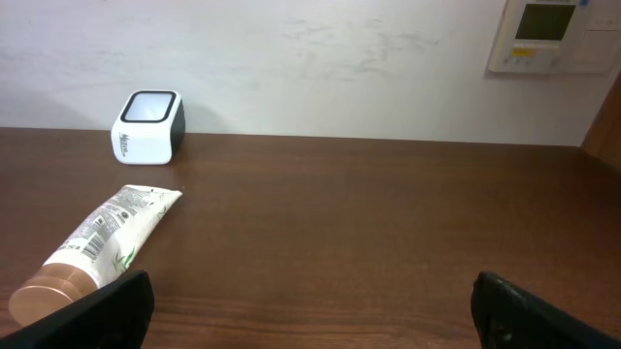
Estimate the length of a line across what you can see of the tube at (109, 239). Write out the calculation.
Physical size ~ 20.1 cm
Edges: (25, 325), (160, 189)
Size in the image = sqrt((160 - 25)**2 + (325 - 189)**2) = 192 px
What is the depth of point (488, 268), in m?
0.339
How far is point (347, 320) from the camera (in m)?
0.275
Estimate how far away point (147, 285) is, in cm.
9.4
